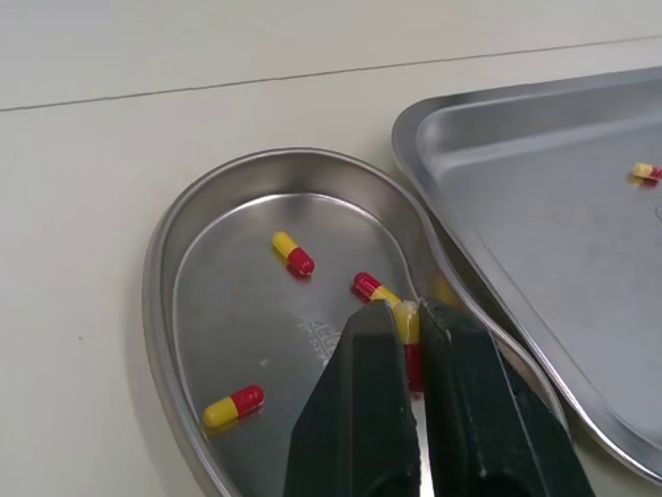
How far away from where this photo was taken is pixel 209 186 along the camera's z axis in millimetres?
197

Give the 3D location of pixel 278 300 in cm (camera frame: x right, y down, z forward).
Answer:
(-1.9, 2.0, 19.4)

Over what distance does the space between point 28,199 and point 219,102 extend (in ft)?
0.329

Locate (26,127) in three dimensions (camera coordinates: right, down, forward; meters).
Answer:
(-0.132, -0.052, 0.232)

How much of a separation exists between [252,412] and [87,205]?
0.352 ft

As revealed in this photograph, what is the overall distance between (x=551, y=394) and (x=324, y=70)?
0.705ft

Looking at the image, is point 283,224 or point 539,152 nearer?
point 283,224

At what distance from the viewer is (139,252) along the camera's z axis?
7.76 inches

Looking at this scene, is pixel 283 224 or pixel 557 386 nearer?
pixel 557 386

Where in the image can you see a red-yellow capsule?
[408,333]

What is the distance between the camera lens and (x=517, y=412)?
2.53 inches

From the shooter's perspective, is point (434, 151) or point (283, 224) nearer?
point (283, 224)

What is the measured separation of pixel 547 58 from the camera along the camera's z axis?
0.358 meters

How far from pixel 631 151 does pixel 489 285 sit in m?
0.189

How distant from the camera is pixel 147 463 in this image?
0.148 metres

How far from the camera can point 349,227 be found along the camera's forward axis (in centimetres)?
21.6

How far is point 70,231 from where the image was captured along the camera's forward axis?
0.198 metres

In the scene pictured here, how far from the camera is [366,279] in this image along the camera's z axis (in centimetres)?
20.0
